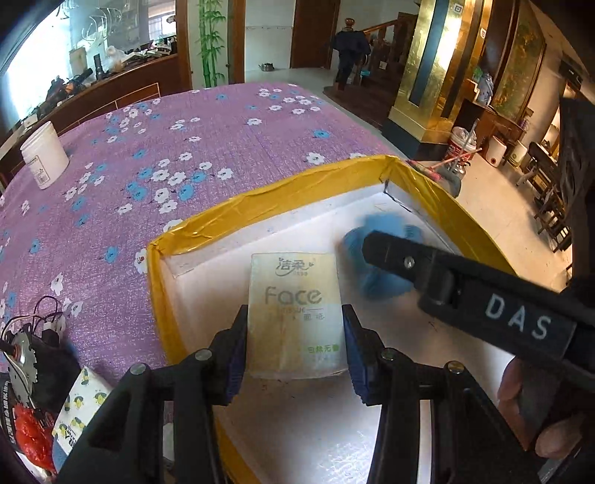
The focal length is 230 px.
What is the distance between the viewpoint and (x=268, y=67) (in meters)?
3.248

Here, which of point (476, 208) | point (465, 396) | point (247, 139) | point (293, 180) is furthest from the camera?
point (476, 208)

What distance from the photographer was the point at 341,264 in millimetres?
167

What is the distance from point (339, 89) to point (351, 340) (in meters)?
3.297

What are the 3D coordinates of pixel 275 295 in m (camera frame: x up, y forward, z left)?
(-0.022, 0.111, 0.010)

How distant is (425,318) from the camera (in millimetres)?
146

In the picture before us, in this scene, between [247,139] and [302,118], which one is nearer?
[247,139]

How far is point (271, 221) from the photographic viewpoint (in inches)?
6.81

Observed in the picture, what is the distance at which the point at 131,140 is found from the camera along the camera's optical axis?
0.280m

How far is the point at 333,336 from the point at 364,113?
261.2 cm

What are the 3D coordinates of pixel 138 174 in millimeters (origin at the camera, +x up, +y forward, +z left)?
(97, 228, 200)

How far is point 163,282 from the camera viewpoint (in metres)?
0.122

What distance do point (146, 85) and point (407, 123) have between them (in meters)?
1.932

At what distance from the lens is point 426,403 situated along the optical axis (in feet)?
0.348

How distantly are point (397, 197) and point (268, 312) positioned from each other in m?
0.174

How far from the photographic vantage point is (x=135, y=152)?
0.257 metres

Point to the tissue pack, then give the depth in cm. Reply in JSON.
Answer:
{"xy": [296, 309], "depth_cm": 10.7}

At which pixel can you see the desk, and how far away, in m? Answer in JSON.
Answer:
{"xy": [208, 134], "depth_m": 0.284}

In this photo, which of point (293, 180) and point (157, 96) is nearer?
point (293, 180)
